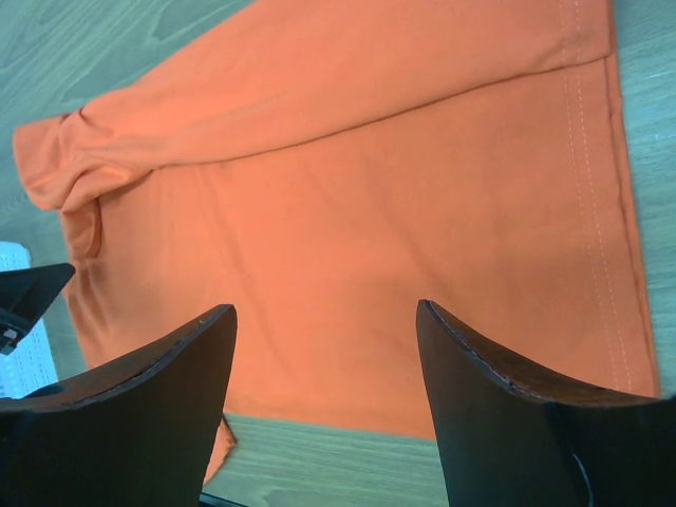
The real-world distance between the spot at [24, 431] and the spot at [208, 259] is approximately 34.1 centimeters.
As for the spot at [24, 431] and the spot at [233, 456], the farther away is the spot at [233, 456].
Taking depth into account, the spot at [233, 456] and the spot at [587, 61] are 42.8 centimeters apart.
As far as I can tell, the spot at [332, 124] is 28.6 centimeters from the camera.
Seen from the camera, the spot at [587, 61] lies at a depth of 20.4 centimeters.
The spot at [44, 88] lies at roughly 50.3 centimeters from the camera.
Between the spot at [208, 259] and the spot at [263, 92], the greater distance from the camera belongs to the spot at [208, 259].
